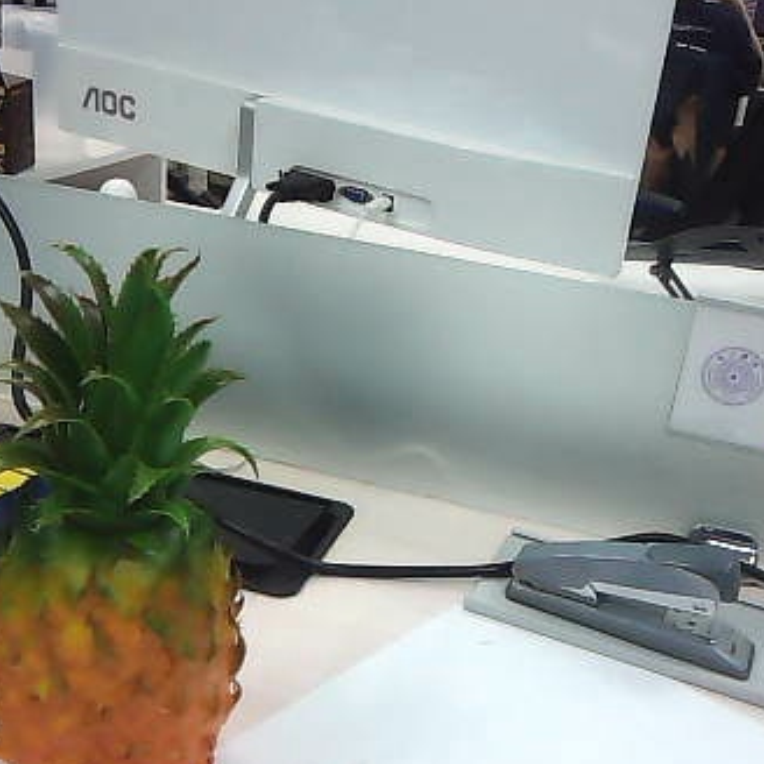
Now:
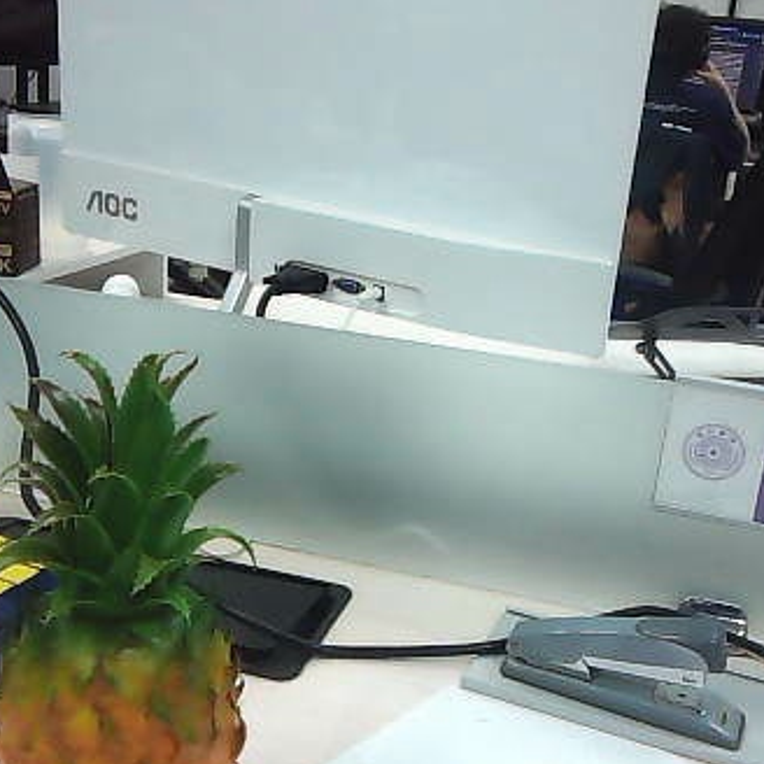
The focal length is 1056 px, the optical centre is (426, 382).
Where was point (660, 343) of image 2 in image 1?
[675, 265]
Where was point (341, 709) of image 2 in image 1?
[342, 628]
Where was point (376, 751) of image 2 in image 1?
[377, 672]
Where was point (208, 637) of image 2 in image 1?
[207, 551]
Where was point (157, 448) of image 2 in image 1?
[155, 351]
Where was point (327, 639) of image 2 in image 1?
[328, 557]
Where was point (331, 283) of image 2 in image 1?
[338, 191]
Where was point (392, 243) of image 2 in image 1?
[403, 150]
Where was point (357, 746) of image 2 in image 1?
[358, 666]
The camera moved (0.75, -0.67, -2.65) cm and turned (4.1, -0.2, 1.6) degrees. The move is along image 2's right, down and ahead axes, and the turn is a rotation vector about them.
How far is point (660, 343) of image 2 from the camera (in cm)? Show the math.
In image 1: (675, 265)
Lens distortion: small
Corrected for the turn = (675, 265) rotated by (-4.1, 0.2, -1.6) degrees = (675, 334)
Shift in x = 675 - 660 = 15 px
Pixels from centre = 675 - 426 = 249 px
Depth = (focal length · move right - pixels from centre · move ahead) / shift = (1056 · 0.75 - 249 · (-2.65)) / 15 = (792 - (-659.85)) / 15 = 1451.85 / 15 = 96.8 cm
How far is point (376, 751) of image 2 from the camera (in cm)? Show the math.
In image 1: (377, 672)
Lens distortion: small
Corrected for the turn = (377, 672) rotated by (-4.1, 0.2, -1.6) degrees = (389, 756)
Shift in x = 389 - 376 = 13 px
Pixels from centre = 389 - 426 = -37 px
Depth = (focal length · move right - pixels from centre · move ahead) / shift = (1056 · 0.75 - (-37) · (-2.65)) / 13 = (792 - 98.05) / 13 = 693.95 / 13 = 53.4 cm
